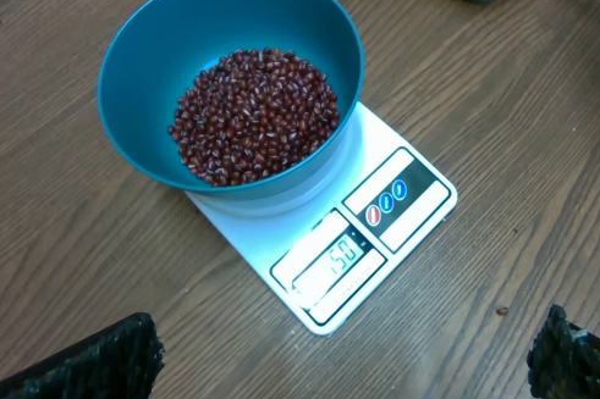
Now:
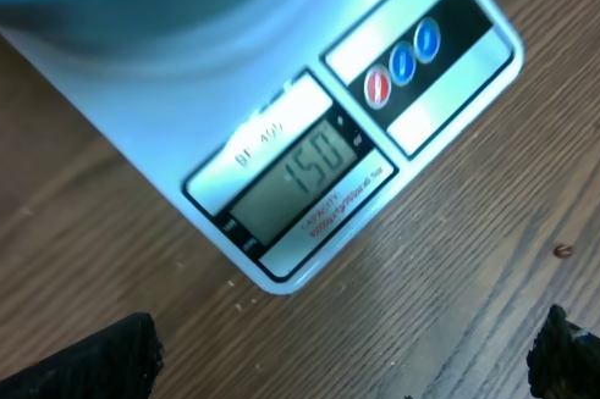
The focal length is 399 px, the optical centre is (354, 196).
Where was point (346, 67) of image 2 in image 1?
[355, 206]
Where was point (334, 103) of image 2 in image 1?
[349, 224]
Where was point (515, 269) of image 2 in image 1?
[470, 323]
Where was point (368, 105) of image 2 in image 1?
[368, 225]
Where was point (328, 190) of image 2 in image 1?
[347, 272]
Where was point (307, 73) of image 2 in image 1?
[335, 210]
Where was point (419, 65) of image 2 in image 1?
[396, 202]
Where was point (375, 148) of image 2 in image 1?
[373, 247]
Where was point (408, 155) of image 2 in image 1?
[393, 251]
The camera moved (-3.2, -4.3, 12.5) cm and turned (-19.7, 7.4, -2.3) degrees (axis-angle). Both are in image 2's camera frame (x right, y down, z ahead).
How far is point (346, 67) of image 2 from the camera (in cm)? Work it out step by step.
In image 1: (355, 206)
Lens distortion: small
With the camera's turn undone = (355, 206) rotated by (19.7, -7.4, 2.3) degrees = (304, 63)
Parallax in x = 304 - 346 = -42 px
Pixels from centre = 304 - 354 = -50 px
Depth = (focal length · move right - pixels from centre · move ahead) / parallax = (399 · (-3.2) - (-50) · 12.5) / (-42) = (-1276.8 - (-625)) / (-42) = -651.8 / (-42) = 15.5 cm
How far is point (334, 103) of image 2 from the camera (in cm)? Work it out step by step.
In image 1: (349, 224)
Lens distortion: small
With the camera's turn undone = (349, 224) rotated by (19.7, -7.4, 2.3) degrees = (297, 82)
Parallax in x = 297 - 334 = -37 px
Pixels from centre = 297 - 354 = -57 px
Depth = (focal length · move right - pixels from centre · move ahead) / parallax = (399 · (-3.2) - (-57) · 12.5) / (-37) = (-1276.8 - (-712.5)) / (-37) = -564.3 / (-37) = 15.3 cm
